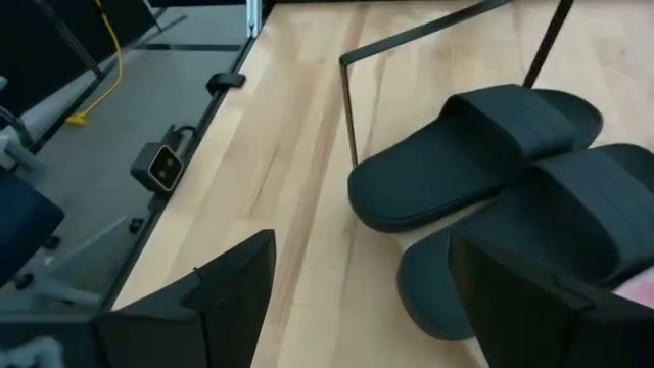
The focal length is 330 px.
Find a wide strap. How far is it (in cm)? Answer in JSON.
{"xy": [512, 106], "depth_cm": 27.1}
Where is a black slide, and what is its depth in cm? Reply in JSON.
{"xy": [505, 126], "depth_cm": 25.8}
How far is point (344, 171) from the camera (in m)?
0.384
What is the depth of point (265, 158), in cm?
41.0
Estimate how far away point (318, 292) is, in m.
0.310
